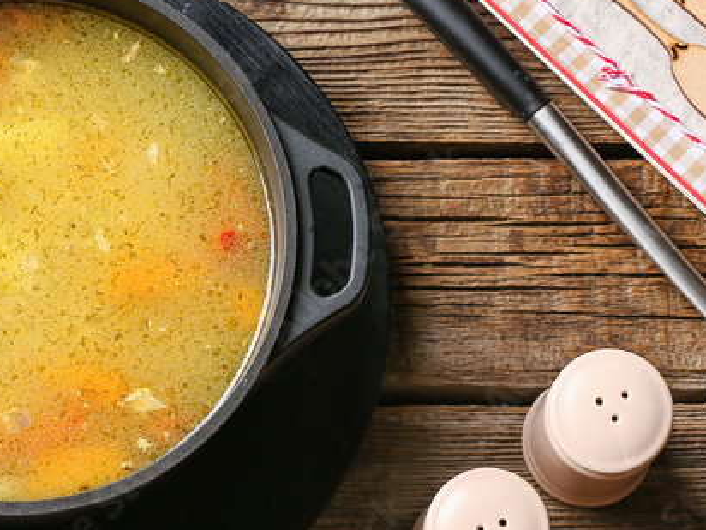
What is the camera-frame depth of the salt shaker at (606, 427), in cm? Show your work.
Opposite edges: (597, 349), (597, 506)
Physical size parallel to the image plane ≈ 6.4 cm
Size in pixels = 506 - 349 = 157 px
Focal length ≈ 2710 px
Depth = focal length × physical size / size in pixels = 2710 × 6.4 / 157 = 110.5 cm
